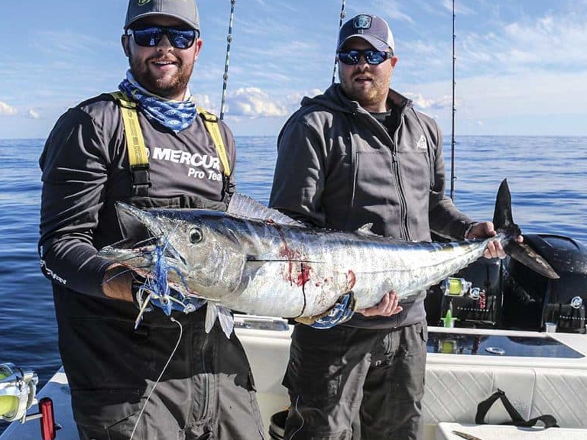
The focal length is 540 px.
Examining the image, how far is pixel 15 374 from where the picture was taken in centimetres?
206

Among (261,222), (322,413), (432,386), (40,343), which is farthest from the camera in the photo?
(40,343)

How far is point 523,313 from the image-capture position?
4.93 m

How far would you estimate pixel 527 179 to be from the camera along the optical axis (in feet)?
77.1

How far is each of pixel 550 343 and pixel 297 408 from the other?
2.06 m

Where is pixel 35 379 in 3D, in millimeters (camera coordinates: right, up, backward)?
(-1002, -618, -2101)

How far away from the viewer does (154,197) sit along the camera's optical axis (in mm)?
2246

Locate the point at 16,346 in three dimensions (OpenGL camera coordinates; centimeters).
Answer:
(-334, -152, -650)

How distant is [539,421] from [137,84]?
303 centimetres

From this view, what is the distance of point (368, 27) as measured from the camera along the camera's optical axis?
3.11m

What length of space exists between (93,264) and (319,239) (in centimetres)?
94

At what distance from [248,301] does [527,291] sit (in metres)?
3.70

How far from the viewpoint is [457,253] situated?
3.13 m

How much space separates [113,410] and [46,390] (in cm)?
113

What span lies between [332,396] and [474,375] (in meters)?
1.09

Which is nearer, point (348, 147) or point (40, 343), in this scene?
point (348, 147)

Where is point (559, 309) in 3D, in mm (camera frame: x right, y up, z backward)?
(2258, -760, -4650)

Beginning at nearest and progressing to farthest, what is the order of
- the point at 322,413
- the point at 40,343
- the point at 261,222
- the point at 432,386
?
the point at 261,222 → the point at 322,413 → the point at 432,386 → the point at 40,343

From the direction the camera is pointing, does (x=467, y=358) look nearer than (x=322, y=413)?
No

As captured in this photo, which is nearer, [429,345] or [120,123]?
[120,123]

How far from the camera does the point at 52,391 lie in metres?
3.04

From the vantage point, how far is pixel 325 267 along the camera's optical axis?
233cm

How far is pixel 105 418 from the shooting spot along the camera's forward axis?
2152 mm
